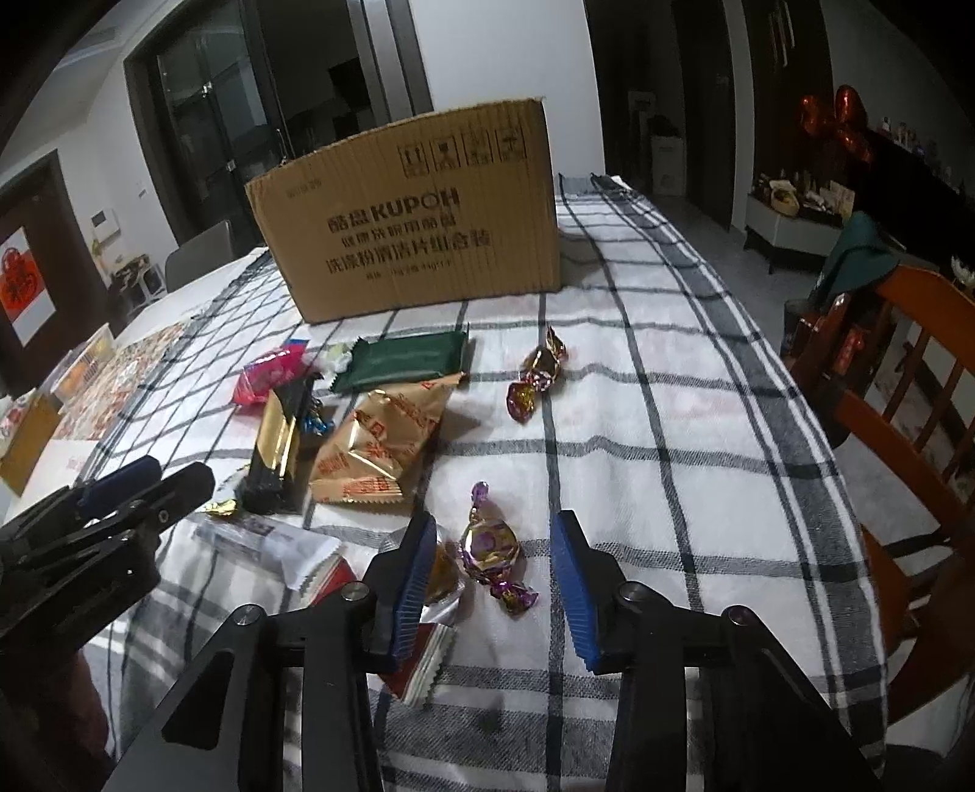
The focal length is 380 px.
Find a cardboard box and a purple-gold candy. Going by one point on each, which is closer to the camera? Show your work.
Cardboard box: pixel (438, 207), depth ≈ 22.7 cm
Purple-gold candy: pixel (489, 543), depth ≈ 13.6 cm
Compare the depths: 13.6 < 22.7
Answer: purple-gold candy
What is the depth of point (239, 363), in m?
0.30
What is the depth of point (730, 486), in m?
0.14
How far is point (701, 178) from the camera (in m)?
2.23
